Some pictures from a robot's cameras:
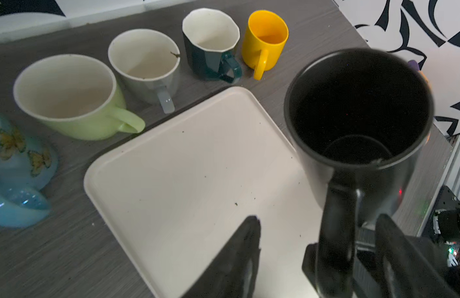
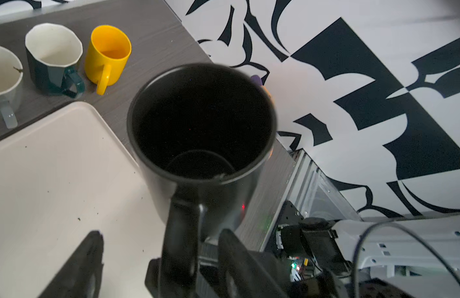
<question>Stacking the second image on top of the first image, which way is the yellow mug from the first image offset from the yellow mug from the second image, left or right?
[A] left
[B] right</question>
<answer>[B] right</answer>
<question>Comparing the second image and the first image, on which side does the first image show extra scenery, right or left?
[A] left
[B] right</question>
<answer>[A] left</answer>
